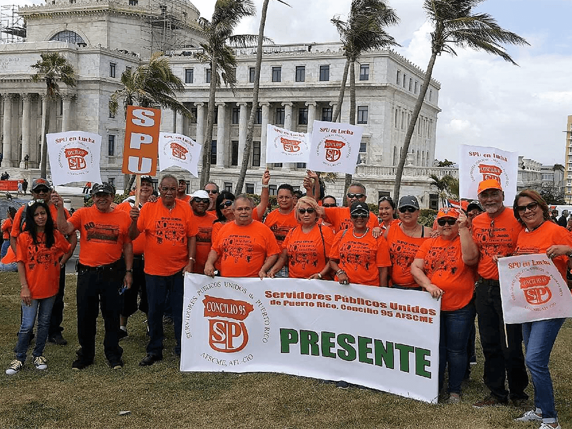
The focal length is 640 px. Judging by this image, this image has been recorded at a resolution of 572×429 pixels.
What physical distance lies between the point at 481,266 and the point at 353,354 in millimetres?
1600

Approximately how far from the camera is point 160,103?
3693cm

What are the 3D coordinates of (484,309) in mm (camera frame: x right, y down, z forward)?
(1792, 859, 5744)

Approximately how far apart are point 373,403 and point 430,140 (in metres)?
68.0

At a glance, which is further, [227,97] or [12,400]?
[227,97]

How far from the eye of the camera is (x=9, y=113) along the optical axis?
6699cm

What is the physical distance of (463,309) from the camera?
5.83 m

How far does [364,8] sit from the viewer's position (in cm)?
2984

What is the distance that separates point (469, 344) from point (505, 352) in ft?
3.42

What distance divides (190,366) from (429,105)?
215 feet

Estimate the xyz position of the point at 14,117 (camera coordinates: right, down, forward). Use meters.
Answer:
(-28.40, -10.14, 68.43)

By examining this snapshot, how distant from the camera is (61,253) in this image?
7.20m

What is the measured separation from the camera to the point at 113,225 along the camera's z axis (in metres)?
6.95

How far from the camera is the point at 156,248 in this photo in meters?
7.13

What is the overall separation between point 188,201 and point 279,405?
3.38m

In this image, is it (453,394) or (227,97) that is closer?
(453,394)

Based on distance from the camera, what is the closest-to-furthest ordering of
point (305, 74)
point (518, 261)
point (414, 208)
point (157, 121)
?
point (518, 261), point (414, 208), point (157, 121), point (305, 74)

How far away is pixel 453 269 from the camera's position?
5.77 meters

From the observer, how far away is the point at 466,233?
558 centimetres

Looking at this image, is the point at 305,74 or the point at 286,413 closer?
the point at 286,413

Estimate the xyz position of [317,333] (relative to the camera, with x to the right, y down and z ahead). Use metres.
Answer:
(0.32, 1.22, 6.62)

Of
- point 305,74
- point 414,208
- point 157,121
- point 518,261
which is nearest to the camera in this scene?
point 518,261

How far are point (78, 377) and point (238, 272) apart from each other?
6.57ft
